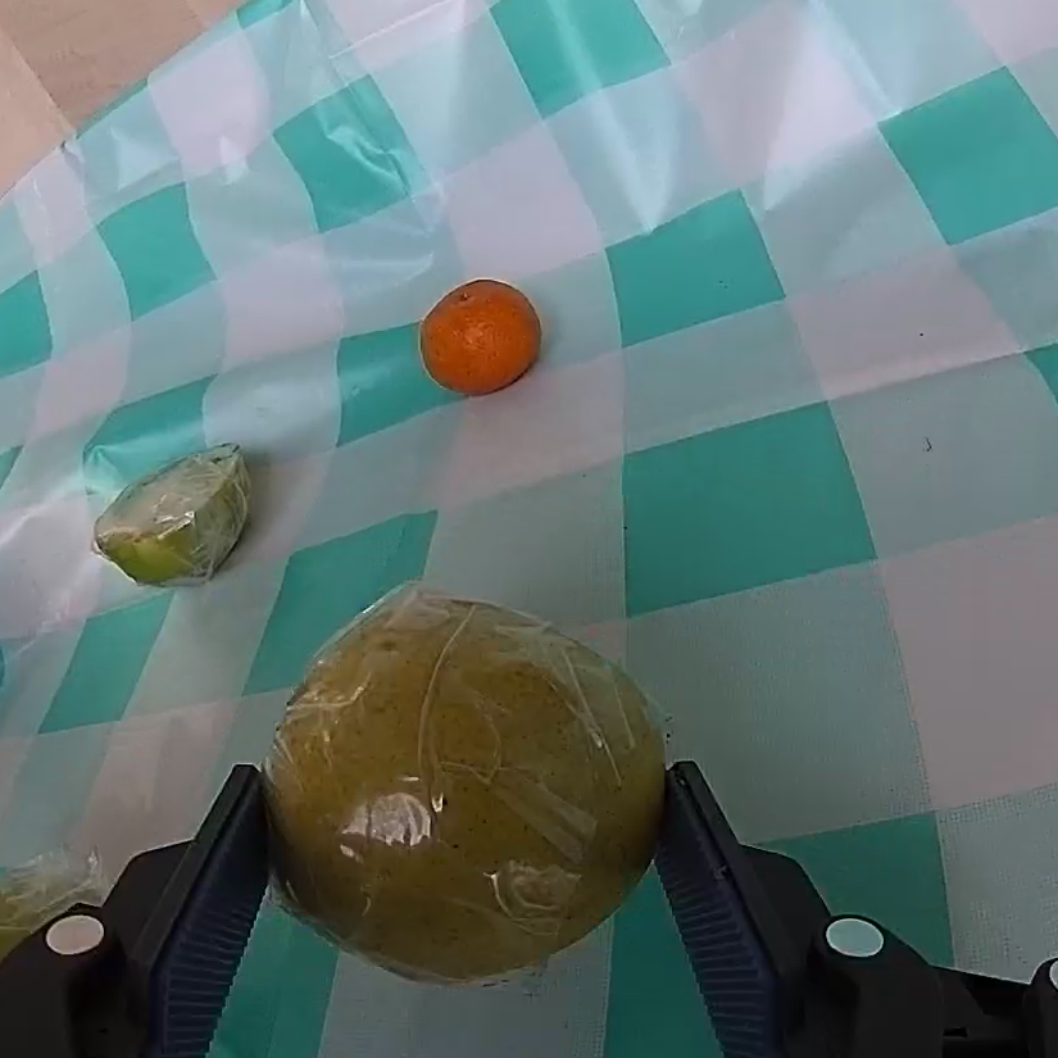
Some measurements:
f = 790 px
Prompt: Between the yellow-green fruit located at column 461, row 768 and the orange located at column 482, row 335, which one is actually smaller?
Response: the orange

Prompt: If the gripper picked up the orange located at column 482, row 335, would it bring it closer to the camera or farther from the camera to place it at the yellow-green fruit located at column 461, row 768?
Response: closer

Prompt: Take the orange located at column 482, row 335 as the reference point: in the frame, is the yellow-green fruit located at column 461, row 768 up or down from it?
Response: down

